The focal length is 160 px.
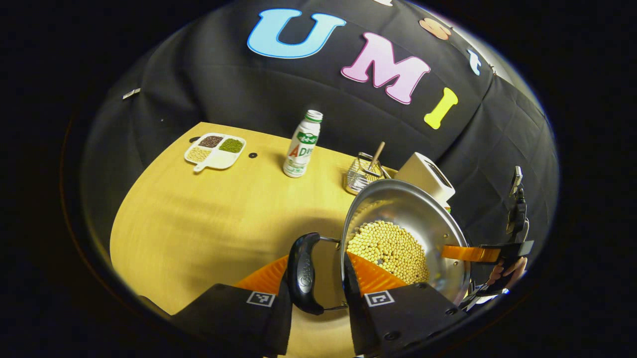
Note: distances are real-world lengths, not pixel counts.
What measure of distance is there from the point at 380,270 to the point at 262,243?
230mm

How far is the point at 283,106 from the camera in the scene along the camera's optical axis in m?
0.53

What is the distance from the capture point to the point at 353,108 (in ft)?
1.89

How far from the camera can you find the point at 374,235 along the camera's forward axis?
0.760 feet

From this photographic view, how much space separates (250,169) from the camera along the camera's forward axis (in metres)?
0.40

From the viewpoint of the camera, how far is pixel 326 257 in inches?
11.10

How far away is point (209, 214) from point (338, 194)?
33.3cm

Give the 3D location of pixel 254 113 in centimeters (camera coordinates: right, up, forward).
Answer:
(-24.4, 29.8, 52.3)

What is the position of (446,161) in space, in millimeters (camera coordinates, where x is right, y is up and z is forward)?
(853, 158, 802)

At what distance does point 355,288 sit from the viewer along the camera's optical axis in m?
0.08

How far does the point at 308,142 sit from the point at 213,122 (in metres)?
0.45

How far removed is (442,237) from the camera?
0.735 ft

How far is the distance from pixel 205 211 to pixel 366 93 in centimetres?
69.0

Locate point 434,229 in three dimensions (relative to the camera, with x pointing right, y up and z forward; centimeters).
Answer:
(22.8, -10.7, 24.0)

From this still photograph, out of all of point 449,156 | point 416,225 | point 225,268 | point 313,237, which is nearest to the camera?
point 313,237

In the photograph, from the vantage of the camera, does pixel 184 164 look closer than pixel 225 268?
No

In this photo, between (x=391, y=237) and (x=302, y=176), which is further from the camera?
(x=302, y=176)

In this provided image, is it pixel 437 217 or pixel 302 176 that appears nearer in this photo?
pixel 437 217

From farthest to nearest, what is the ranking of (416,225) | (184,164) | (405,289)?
(184,164), (416,225), (405,289)

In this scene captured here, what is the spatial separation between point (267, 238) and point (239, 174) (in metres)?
0.20

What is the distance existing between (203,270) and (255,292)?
0.693ft

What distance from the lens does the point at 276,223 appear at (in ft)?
1.03

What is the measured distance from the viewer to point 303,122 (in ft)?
1.11
